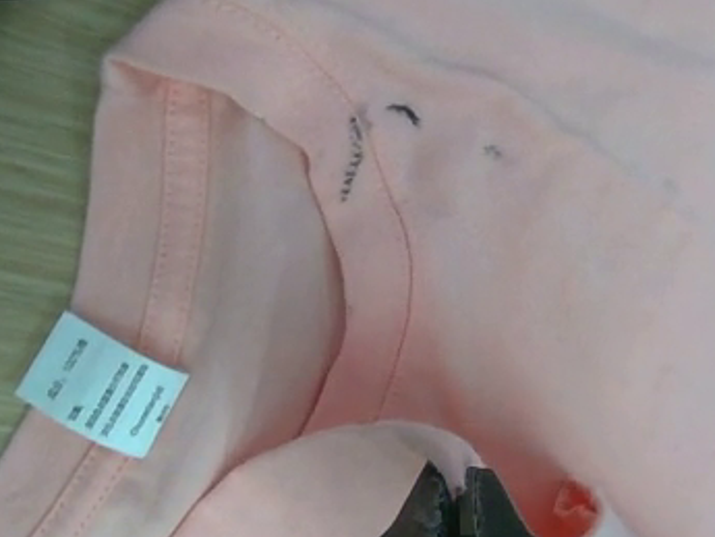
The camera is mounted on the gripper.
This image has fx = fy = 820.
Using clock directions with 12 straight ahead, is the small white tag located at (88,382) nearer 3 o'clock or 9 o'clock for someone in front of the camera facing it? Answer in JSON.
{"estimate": "3 o'clock"}
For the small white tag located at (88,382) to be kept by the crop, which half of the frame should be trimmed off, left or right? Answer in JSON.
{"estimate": "right"}
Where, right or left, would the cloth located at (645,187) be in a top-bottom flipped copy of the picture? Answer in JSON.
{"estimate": "right"}
